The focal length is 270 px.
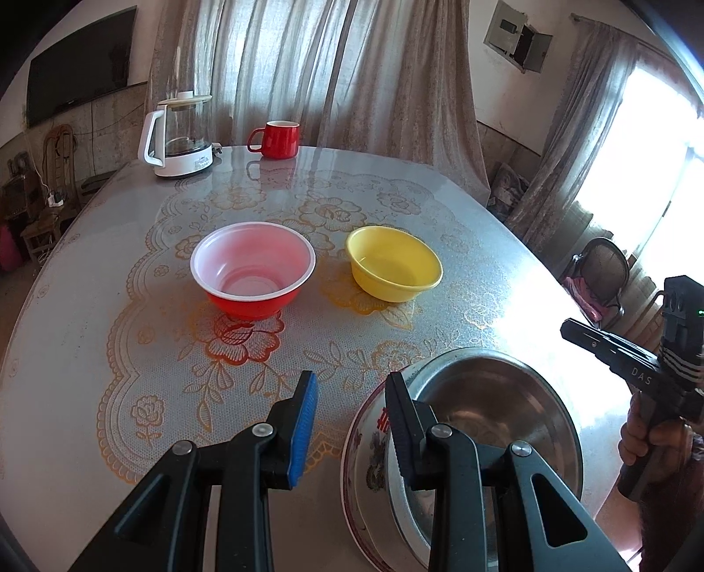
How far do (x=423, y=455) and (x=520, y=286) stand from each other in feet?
1.479

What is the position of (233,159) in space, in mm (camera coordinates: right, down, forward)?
(-267, -340, 512)

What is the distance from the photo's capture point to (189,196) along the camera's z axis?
1.232ft

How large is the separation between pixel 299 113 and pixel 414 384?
1778 millimetres

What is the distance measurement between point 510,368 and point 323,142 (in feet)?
5.789

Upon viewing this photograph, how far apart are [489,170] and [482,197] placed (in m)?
0.722

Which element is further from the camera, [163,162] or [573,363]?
[163,162]

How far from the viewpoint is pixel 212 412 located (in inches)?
7.03

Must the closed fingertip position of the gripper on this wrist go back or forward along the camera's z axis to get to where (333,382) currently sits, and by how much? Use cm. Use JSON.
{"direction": "forward", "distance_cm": 9.2}

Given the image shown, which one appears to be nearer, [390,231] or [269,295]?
[269,295]

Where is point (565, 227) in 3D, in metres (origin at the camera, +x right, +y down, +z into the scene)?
(1.837, -0.683, 1.685)

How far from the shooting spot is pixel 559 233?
1746mm

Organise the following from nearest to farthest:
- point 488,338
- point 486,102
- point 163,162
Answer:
point 488,338, point 163,162, point 486,102

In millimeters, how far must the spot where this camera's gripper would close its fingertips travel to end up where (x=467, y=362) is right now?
99

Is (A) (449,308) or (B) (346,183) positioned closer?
(A) (449,308)

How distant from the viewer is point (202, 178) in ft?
1.399

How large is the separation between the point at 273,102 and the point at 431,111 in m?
0.986

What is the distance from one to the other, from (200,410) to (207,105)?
1.763 ft

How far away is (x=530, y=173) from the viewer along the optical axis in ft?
6.575

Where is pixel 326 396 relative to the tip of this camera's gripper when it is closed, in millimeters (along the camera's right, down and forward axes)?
(-18, 38, 82)

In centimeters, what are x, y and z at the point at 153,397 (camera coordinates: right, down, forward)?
(-16.0, 7.3, 16.9)

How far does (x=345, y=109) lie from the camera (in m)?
1.398

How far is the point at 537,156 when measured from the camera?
1.888 metres

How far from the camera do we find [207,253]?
22.9cm

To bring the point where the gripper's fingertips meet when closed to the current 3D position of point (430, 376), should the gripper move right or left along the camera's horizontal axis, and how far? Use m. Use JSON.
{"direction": "right", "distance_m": 0.052}

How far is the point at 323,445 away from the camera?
0.603 feet

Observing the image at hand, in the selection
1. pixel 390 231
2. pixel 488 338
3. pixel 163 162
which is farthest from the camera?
pixel 163 162
